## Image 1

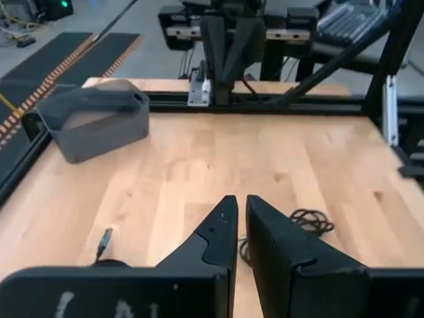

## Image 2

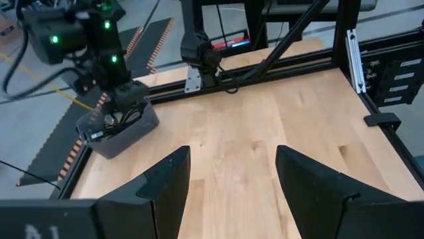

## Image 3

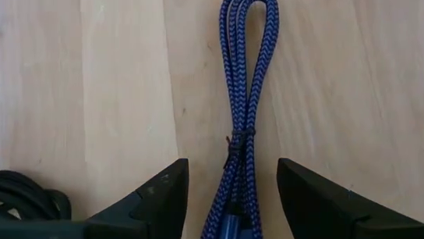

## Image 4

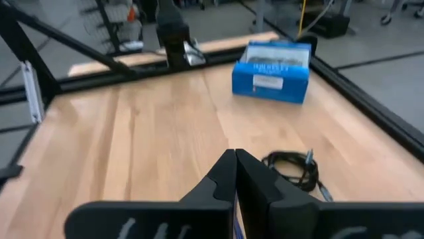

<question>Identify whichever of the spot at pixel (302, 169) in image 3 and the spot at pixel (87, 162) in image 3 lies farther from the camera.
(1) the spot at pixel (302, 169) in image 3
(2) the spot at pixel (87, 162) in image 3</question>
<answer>2</answer>
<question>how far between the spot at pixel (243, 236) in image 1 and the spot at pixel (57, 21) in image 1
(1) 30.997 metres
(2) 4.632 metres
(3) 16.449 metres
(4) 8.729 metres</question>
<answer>2</answer>
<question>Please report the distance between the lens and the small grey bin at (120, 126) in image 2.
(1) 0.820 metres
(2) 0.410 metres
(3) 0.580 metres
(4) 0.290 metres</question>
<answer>3</answer>
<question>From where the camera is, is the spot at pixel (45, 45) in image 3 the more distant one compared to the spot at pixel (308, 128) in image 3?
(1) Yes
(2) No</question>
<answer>1</answer>
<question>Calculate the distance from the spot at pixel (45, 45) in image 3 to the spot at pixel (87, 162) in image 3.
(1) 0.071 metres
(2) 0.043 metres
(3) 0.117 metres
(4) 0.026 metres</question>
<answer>1</answer>
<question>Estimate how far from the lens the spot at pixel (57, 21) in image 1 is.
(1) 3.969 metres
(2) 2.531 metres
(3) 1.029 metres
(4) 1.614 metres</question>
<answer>1</answer>
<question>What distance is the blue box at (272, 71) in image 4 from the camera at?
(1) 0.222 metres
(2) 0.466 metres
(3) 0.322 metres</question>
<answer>2</answer>
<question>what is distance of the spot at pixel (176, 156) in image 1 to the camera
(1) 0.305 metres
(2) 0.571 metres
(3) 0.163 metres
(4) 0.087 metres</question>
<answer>2</answer>
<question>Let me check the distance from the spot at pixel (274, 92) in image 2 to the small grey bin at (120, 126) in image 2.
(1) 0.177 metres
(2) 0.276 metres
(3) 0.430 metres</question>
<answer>3</answer>
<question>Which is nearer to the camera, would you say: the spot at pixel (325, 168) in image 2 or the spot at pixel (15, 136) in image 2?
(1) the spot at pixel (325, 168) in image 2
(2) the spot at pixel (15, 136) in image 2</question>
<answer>1</answer>
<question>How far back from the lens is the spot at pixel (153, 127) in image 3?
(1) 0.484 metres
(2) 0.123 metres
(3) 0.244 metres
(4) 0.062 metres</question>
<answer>2</answer>
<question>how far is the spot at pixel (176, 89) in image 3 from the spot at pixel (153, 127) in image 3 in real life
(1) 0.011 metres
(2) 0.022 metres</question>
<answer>2</answer>
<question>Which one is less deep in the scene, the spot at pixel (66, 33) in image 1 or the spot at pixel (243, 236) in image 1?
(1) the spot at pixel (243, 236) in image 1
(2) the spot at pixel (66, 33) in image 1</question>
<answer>1</answer>
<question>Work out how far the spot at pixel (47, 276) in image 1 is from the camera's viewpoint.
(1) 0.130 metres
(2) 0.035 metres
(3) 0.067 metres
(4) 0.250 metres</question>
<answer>2</answer>
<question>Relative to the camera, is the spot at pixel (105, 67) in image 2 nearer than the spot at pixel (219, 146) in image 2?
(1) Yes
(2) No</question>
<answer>1</answer>
